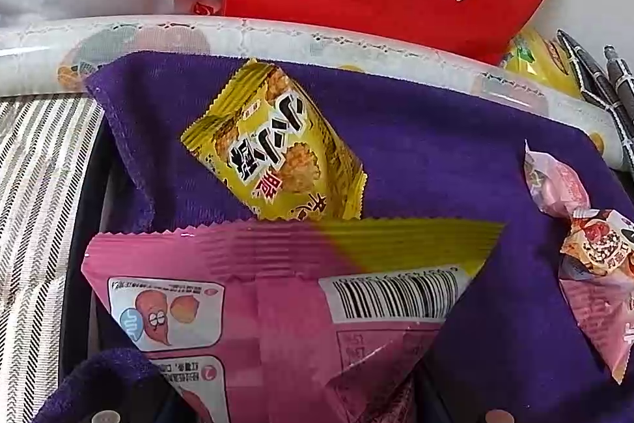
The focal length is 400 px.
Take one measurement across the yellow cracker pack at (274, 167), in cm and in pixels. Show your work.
True size ~ 4.6 cm
Edge pixels: (242, 201), (323, 118)
Apparent size = sqrt((323 - 242)**2 + (201 - 118)**2) = 116 px
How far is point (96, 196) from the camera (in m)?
0.130
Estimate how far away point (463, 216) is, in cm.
20.6
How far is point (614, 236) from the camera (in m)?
0.153
